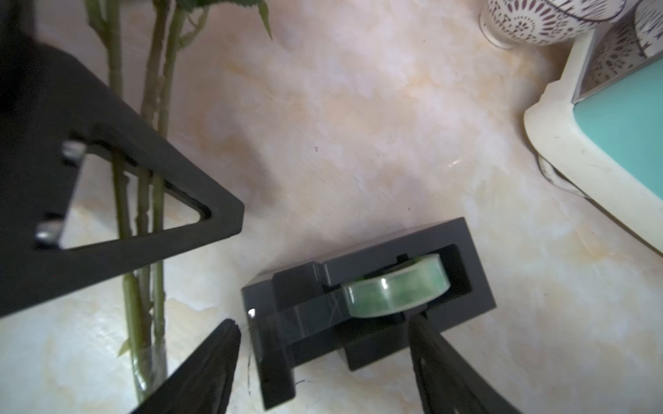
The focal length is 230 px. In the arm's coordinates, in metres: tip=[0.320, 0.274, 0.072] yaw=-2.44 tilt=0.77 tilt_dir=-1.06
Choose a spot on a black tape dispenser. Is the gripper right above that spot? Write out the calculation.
Black tape dispenser: pixel (366, 314)
Spot straight below the gripper: (322, 329)
Gap right in the picture ≈ 0.018 m
Gap up in the picture ≈ 0.006 m
Picture right, in the arm's axes = (cos(yaw), sin(yaw)) = (cos(-2.44), sin(-2.44)) = (-0.764, -0.645)
Picture up, in the arm's axes = (-sin(yaw), cos(yaw)) = (0.645, -0.764)
Move = gap right × picture right + gap up × picture up = 0.018 × (-0.764, -0.645) + 0.006 × (0.645, -0.764) = (-0.010, -0.016) m
Goal = tip + move = (0.320, 0.274) + (-0.010, -0.016) = (0.310, 0.258) m
Length of the move = √((-0.010)² + (-0.016)²) = 0.019 m
Lined up (within 0.02 m)? 0.019 < 0.02, so yes
